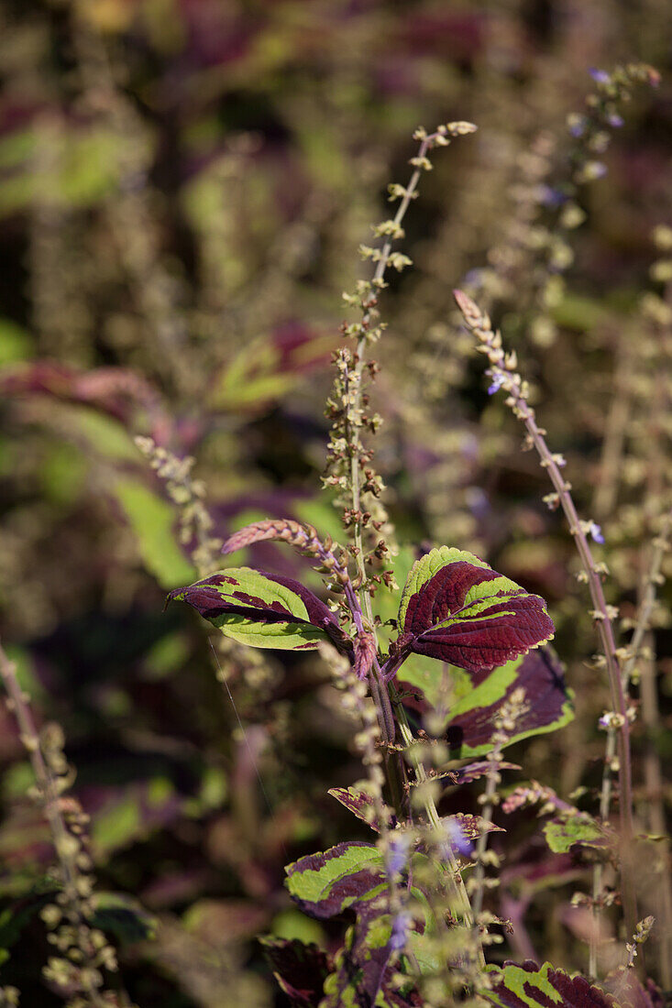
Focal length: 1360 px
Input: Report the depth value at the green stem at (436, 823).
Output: 49.0 cm
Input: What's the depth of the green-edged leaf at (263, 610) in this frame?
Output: 51.3 cm
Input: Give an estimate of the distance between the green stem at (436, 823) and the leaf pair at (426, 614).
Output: 7.8 cm
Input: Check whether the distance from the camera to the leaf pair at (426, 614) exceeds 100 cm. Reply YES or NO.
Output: NO
